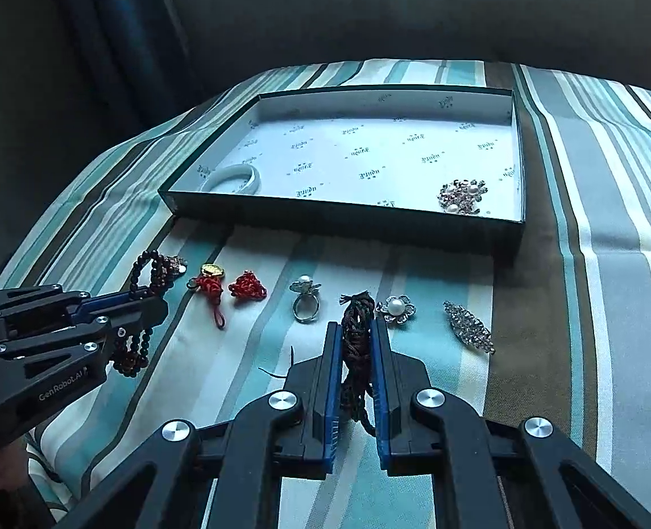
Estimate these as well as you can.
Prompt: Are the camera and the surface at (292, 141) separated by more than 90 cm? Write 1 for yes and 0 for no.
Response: 0

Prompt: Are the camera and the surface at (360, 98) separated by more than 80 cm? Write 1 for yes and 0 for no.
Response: 0

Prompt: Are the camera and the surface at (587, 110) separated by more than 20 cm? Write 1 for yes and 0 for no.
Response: 1

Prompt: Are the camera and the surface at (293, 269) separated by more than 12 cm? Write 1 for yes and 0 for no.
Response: 1

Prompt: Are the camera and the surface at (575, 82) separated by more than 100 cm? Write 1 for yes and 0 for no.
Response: 0

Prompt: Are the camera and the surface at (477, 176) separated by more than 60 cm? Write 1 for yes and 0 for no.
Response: 0

